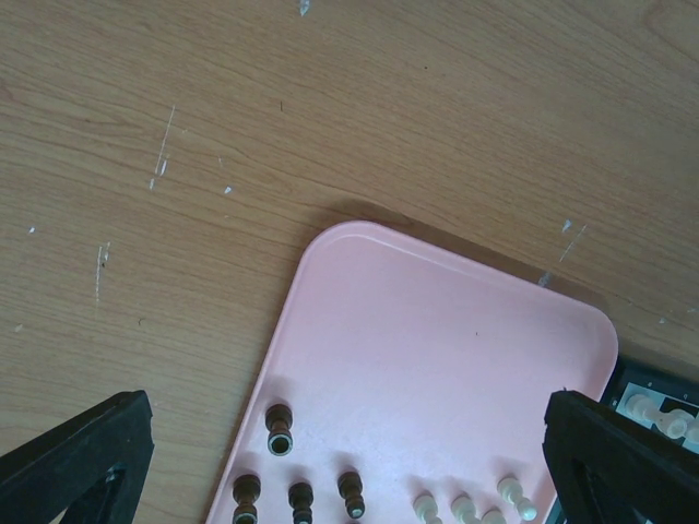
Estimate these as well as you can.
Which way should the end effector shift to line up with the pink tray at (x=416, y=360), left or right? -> Looks like right.
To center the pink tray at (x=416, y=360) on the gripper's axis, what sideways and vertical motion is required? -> It's 4.3 cm right and 9.7 cm down.
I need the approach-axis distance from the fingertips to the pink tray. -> 14.8 cm ahead.
